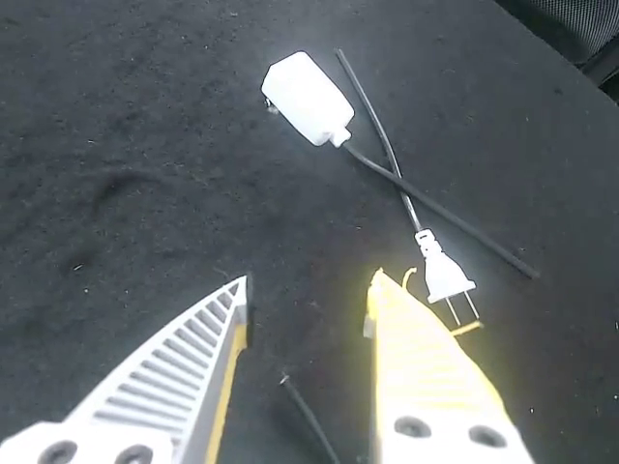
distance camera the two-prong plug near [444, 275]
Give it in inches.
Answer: Estimated at 9.6 in.
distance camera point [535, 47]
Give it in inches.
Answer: Estimated at 15.1 in.
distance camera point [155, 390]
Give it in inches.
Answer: Estimated at 3.4 in.
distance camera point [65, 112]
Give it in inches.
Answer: Estimated at 9.1 in.
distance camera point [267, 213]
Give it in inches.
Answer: Estimated at 9.2 in.
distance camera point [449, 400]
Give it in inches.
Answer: Estimated at 3.3 in.
